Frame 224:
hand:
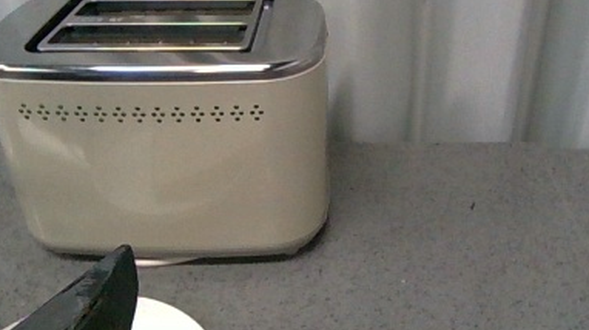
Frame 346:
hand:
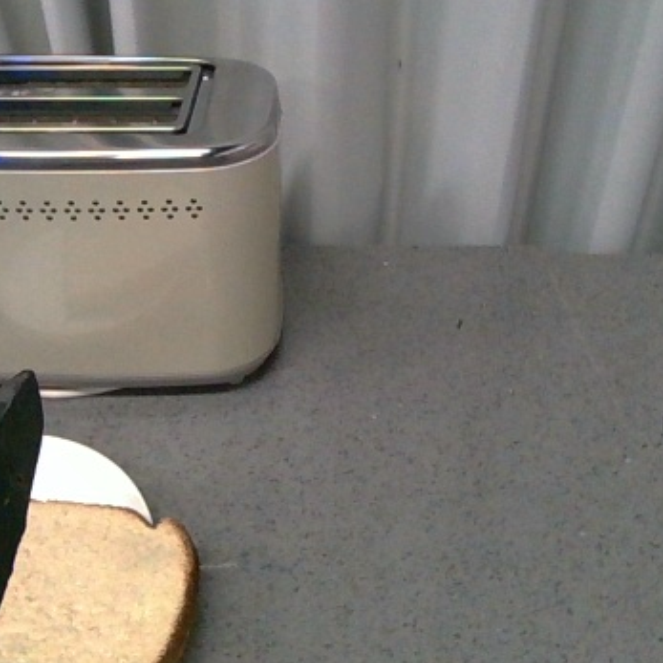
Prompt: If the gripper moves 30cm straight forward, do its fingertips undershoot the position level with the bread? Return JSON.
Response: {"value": false}

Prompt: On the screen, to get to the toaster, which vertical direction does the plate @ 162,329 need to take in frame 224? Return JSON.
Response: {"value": "up"}

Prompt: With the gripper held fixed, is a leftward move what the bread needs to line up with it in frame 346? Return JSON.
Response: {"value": false}

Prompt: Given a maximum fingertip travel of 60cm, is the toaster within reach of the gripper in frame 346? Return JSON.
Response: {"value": true}

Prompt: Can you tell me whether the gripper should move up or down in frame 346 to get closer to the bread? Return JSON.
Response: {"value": "down"}

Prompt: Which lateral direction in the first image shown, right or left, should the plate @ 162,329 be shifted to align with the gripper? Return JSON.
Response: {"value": "right"}

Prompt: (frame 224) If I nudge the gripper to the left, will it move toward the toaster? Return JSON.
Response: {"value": true}

